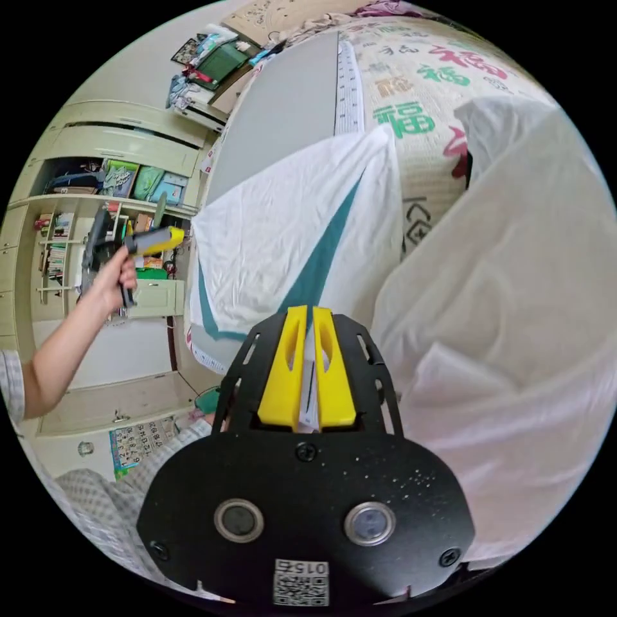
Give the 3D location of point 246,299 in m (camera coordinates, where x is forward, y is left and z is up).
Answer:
(0.339, 0.126, 0.026)

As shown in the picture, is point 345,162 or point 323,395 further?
point 345,162

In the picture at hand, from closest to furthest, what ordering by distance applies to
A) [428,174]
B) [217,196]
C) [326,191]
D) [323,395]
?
[323,395] → [428,174] → [326,191] → [217,196]

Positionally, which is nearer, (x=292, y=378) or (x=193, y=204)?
(x=292, y=378)

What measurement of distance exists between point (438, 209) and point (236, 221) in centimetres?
37.5

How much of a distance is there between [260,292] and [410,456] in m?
0.32

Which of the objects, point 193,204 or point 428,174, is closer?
point 428,174

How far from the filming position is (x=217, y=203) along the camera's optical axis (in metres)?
0.39

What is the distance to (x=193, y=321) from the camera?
1.575 ft

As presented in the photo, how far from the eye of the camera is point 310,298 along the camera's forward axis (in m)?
0.27

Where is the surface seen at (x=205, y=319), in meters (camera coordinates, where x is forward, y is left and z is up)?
(0.428, 0.276, -0.018)

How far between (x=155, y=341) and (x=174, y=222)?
160.0 centimetres

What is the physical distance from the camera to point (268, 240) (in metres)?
0.30

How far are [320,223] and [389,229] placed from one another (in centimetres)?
10.0

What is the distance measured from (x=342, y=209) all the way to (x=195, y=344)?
1.685ft

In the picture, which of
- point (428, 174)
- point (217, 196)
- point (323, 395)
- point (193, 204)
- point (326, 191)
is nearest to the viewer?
point (323, 395)

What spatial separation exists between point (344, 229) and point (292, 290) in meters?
0.12

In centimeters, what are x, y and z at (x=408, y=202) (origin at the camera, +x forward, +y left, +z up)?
(18.1, -12.1, 13.7)

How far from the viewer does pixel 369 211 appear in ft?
0.68

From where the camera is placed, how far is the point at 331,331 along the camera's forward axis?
9.5cm

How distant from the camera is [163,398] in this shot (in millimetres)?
1530

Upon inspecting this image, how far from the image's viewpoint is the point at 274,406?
0.06m

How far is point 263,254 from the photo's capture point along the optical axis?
31.0 centimetres
